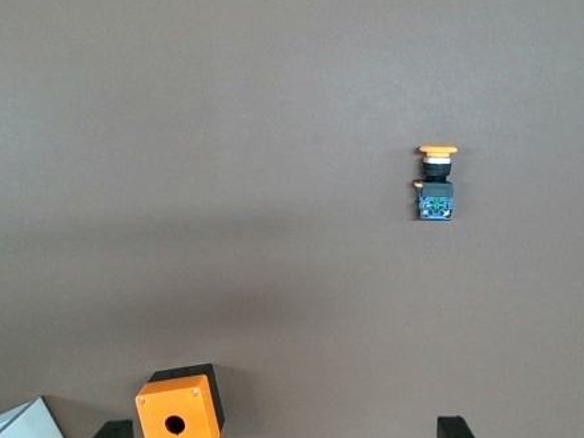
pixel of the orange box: (180, 420)
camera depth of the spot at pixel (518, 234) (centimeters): 56.0
